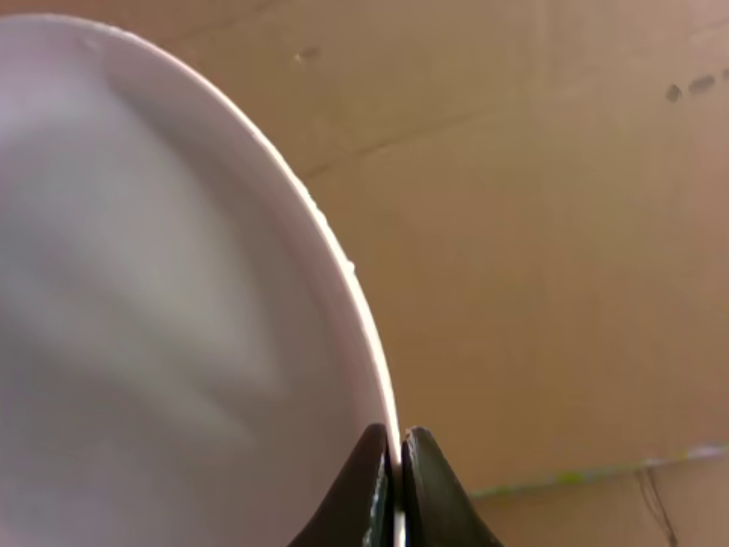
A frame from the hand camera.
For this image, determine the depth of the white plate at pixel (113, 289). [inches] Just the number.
5.3
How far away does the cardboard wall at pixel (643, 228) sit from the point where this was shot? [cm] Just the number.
50.6
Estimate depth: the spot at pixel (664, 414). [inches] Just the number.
27.6
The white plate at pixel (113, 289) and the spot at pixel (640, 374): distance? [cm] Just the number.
69.2
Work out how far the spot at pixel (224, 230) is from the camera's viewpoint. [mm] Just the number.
121
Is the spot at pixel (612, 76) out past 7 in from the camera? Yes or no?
Yes
